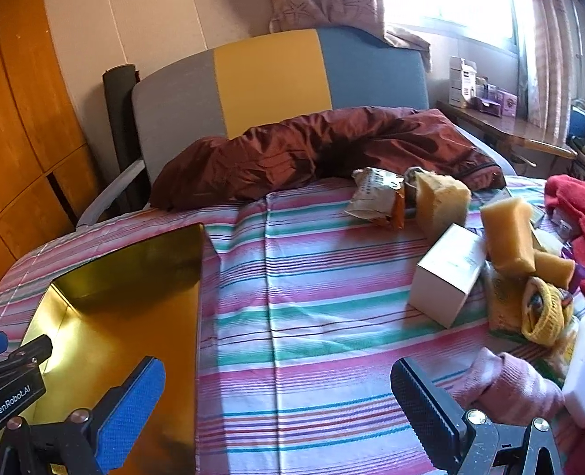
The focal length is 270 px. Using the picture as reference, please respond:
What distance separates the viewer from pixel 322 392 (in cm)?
18.1

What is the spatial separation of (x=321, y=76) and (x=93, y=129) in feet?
3.93

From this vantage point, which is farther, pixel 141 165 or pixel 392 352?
pixel 141 165

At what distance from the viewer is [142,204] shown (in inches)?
43.37

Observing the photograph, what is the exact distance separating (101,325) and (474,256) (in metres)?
0.43

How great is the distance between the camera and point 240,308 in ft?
0.85

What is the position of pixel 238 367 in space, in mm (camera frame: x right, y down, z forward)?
(-45, 109, 206)

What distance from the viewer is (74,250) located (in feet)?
1.50

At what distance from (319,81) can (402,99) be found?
30.5cm

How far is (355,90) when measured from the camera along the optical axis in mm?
838

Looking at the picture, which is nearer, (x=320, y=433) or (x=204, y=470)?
(x=204, y=470)

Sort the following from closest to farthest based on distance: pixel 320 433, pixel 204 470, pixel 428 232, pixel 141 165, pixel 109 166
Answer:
pixel 204 470 → pixel 320 433 → pixel 428 232 → pixel 141 165 → pixel 109 166

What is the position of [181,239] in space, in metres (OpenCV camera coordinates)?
(-0.134, 0.000, 0.309)

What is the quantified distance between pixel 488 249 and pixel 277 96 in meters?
0.85

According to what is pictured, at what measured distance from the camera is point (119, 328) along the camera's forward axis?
0.852 feet

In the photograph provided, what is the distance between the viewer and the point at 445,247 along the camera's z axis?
0.756 ft

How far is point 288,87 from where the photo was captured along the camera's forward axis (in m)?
0.84

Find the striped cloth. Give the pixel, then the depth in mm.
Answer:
[314,323], 237 mm
